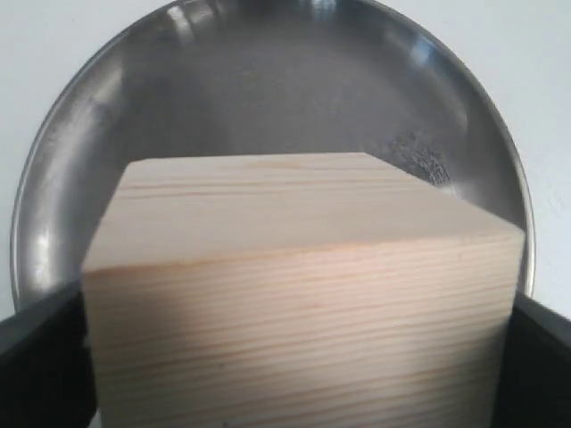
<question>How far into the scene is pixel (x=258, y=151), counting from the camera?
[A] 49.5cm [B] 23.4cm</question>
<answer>B</answer>
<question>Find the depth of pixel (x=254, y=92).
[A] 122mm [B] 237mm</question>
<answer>B</answer>
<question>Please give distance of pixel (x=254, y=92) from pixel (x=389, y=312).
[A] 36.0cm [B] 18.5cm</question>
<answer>B</answer>
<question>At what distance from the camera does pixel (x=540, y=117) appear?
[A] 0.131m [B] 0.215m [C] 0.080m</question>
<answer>B</answer>
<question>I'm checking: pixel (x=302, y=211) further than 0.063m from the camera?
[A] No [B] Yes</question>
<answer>B</answer>
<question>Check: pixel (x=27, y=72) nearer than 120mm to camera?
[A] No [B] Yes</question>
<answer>A</answer>
